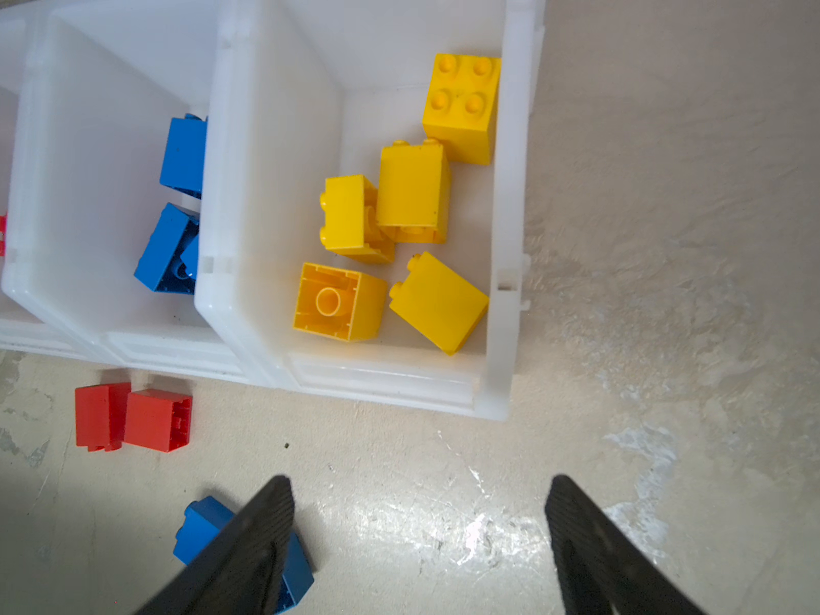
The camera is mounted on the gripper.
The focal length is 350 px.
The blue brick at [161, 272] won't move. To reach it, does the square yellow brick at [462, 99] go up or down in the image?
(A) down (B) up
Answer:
(A) down
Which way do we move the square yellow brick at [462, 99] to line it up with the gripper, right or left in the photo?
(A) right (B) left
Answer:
(B) left
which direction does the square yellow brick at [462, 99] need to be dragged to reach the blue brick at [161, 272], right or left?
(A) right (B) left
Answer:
(B) left
